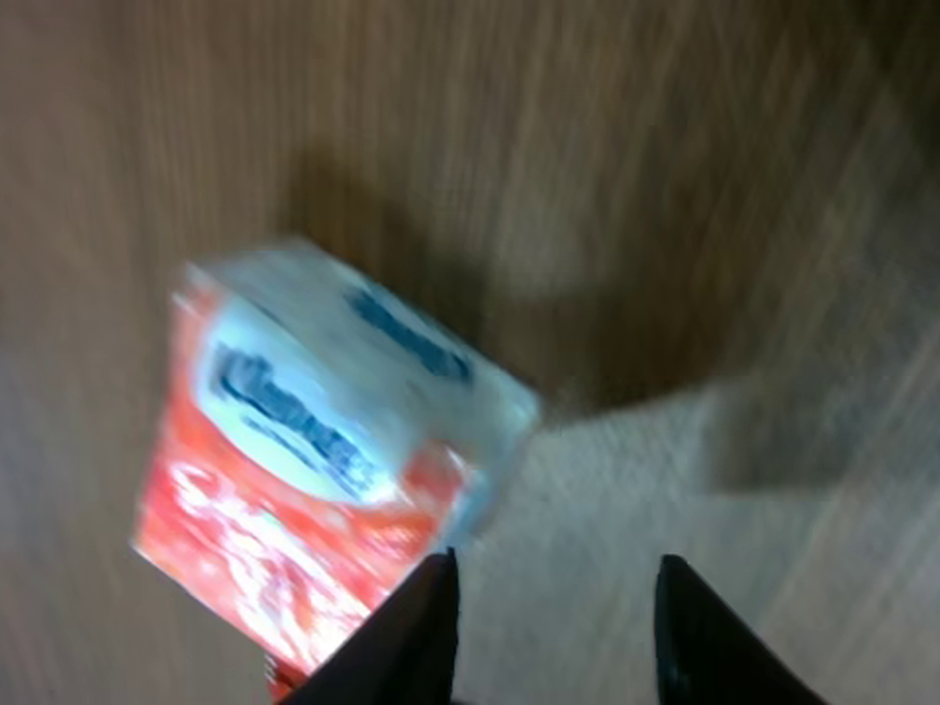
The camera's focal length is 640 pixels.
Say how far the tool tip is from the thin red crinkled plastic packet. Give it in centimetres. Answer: 3.9 cm
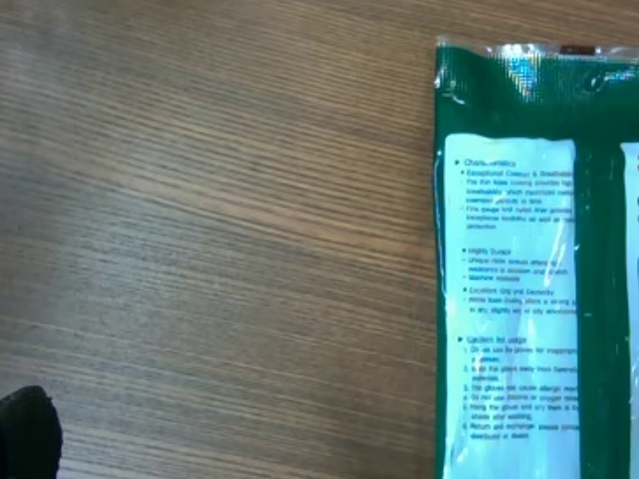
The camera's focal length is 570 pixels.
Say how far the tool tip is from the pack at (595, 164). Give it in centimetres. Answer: 17.8 cm
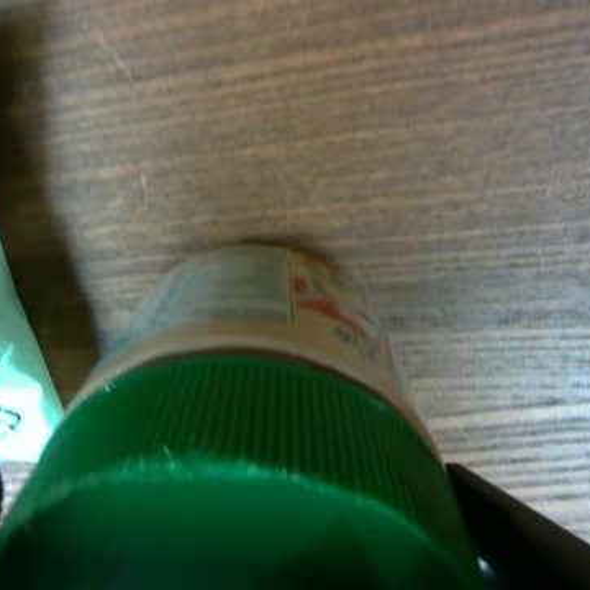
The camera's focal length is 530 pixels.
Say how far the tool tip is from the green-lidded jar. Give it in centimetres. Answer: 4.2 cm
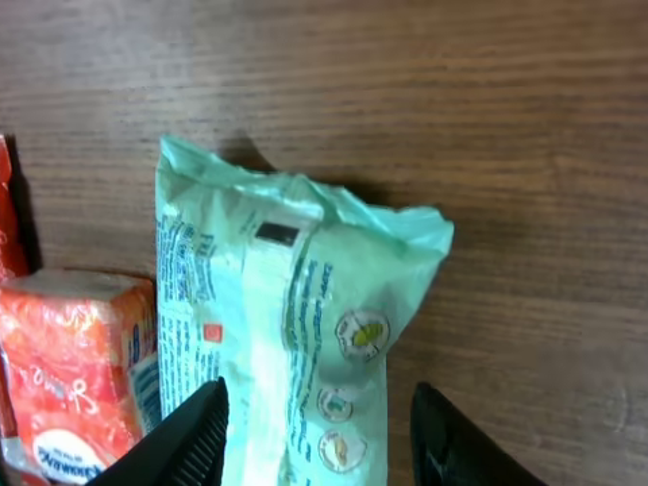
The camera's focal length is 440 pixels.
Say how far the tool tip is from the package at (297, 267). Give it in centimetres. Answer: 2.9 cm
